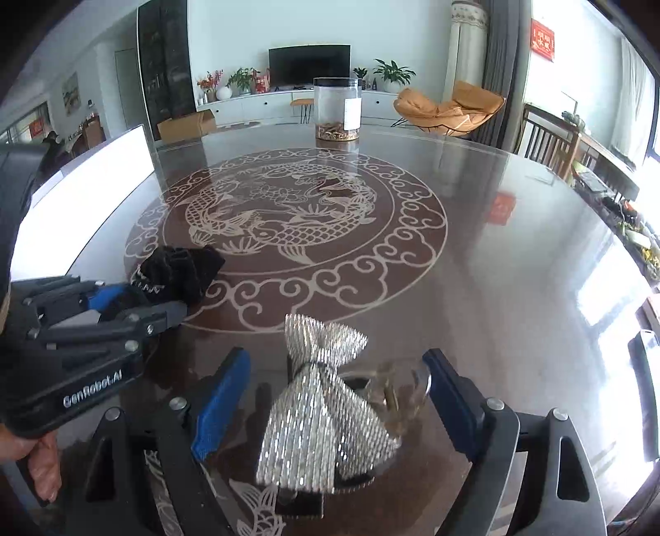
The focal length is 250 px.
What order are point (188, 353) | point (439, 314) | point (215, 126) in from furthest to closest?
point (215, 126)
point (439, 314)
point (188, 353)

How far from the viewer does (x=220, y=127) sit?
2.40 m

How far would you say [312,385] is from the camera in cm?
9.2

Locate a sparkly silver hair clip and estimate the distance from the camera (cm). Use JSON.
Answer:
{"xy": [320, 408], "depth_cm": 8.5}

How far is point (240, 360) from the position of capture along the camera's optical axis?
10.1 centimetres

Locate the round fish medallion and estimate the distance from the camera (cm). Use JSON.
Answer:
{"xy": [285, 231], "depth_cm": 22.2}

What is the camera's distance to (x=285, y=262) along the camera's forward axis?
0.640ft

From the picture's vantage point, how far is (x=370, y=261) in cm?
19.7

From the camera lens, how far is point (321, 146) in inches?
15.10

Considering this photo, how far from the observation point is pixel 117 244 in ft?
0.72

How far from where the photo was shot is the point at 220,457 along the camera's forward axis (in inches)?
3.95

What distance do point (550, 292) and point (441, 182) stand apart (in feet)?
0.67

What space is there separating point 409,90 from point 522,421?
2.35m

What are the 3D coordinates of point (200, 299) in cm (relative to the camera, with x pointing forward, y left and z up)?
(16.6, 9.6, -1.2)

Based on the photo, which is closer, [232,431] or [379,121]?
[232,431]

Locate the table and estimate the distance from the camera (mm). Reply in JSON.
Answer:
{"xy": [516, 264], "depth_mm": 200}

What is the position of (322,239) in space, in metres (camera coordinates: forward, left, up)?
(0.215, 0.009, 0.038)

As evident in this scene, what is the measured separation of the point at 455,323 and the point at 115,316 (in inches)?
8.20

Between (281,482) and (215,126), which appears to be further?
(215,126)

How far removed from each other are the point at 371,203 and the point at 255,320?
0.17m
